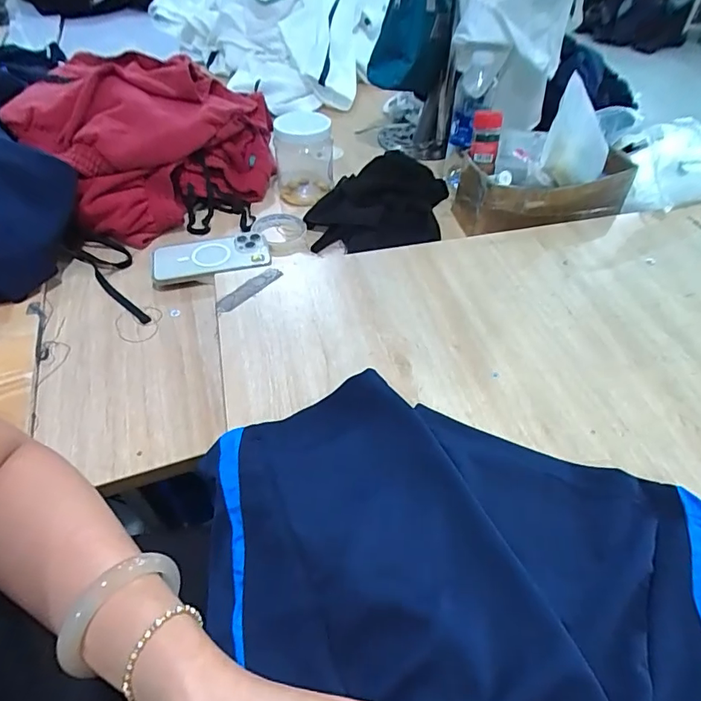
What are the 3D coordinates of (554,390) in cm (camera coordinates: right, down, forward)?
(21.2, 4.1, 49.3)

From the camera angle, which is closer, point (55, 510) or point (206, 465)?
point (55, 510)

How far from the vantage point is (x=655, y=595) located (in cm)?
34.8

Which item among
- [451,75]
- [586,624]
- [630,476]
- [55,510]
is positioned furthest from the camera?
[451,75]

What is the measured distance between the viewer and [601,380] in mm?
500

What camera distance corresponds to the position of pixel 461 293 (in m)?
0.60

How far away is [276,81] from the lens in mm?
1043

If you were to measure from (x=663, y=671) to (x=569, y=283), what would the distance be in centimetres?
42.2

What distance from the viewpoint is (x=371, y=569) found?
1.154 feet

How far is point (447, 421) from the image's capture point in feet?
1.50

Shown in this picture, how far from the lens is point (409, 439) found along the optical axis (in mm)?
435

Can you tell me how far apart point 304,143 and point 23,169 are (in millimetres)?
383

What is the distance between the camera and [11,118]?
0.70 m

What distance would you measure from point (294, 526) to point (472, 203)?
557 mm

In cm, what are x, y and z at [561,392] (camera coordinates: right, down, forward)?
(21.9, 4.4, 49.2)

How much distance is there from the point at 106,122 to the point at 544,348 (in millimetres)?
665

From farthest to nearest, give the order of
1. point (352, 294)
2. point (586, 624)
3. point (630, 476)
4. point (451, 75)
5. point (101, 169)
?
point (451, 75) → point (101, 169) → point (352, 294) → point (630, 476) → point (586, 624)

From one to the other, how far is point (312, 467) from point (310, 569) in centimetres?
8.4

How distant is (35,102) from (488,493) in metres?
0.84

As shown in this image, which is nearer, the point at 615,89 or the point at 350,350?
the point at 350,350

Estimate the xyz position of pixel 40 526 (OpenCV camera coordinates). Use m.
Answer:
(-0.188, 0.107, 0.286)

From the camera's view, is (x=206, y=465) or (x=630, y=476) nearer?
(x=630, y=476)

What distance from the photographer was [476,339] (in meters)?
0.54
